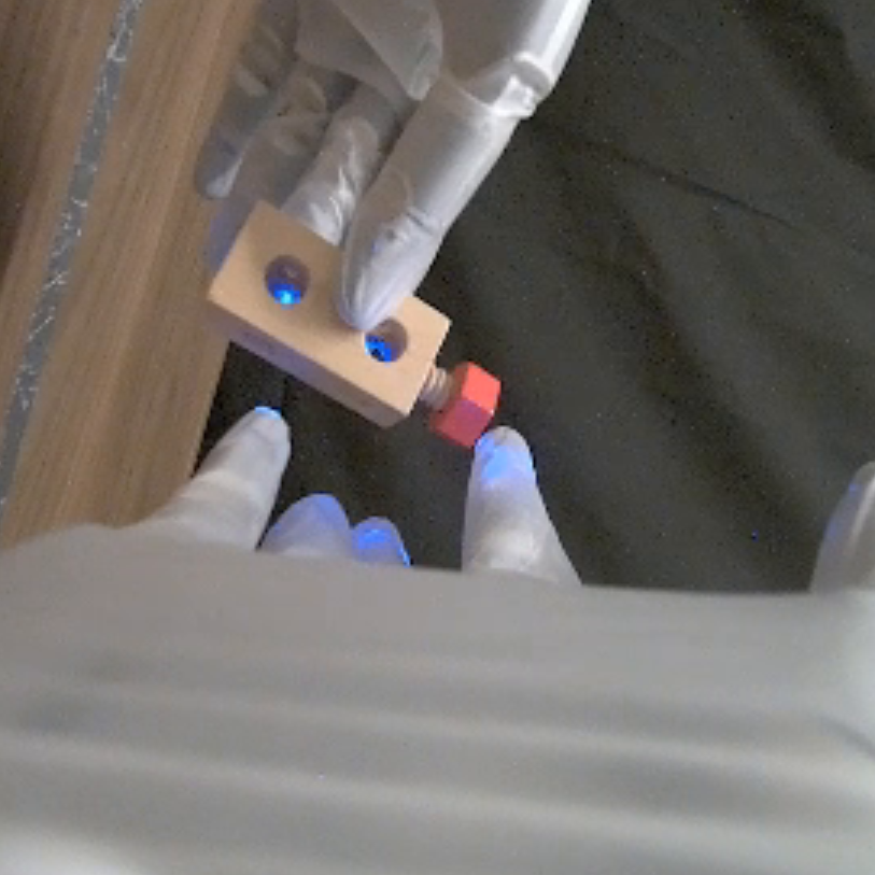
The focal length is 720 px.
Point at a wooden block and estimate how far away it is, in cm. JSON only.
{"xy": [298, 337], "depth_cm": 19.0}
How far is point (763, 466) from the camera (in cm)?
64.9
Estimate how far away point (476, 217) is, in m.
0.634
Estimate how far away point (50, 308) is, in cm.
34.1
